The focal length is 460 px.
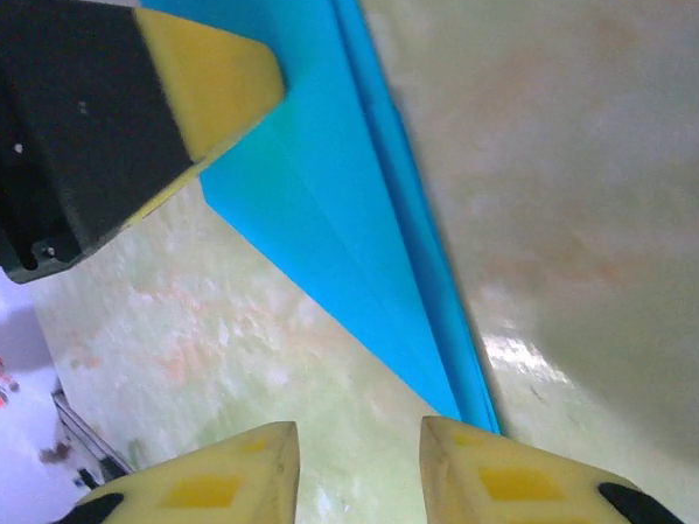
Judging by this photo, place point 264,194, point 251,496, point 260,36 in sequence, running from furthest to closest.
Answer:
point 264,194
point 260,36
point 251,496

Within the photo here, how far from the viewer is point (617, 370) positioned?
3.58 inches

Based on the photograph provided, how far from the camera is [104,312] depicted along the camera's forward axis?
34.0cm

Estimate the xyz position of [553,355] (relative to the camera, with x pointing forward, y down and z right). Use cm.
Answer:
(10.0, 2.1, 4.5)

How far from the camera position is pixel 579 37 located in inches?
3.11

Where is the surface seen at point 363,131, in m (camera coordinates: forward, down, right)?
(0.116, -0.033, 0.004)

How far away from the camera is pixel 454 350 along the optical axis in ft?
0.382

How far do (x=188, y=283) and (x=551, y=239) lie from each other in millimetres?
175

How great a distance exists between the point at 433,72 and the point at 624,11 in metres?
0.038

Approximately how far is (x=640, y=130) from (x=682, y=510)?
0.076 m

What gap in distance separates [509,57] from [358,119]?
40 millimetres

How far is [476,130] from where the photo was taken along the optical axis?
0.097 meters

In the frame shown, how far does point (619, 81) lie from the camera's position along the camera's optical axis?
7.7 centimetres

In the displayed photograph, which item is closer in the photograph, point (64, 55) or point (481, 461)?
point (481, 461)

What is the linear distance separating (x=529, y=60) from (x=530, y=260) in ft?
0.132

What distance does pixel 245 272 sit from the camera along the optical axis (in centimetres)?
18.0

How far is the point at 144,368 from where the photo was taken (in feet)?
1.024

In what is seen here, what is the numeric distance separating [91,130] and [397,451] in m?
0.126

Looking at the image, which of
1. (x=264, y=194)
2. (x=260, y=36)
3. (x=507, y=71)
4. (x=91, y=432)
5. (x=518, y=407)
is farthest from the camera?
(x=91, y=432)

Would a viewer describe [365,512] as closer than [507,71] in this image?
No

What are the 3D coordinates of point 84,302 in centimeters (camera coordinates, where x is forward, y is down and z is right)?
(37.4, 3.4, -21.9)

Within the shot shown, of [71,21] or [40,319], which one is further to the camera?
[40,319]

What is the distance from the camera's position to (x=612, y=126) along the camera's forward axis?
0.080 meters
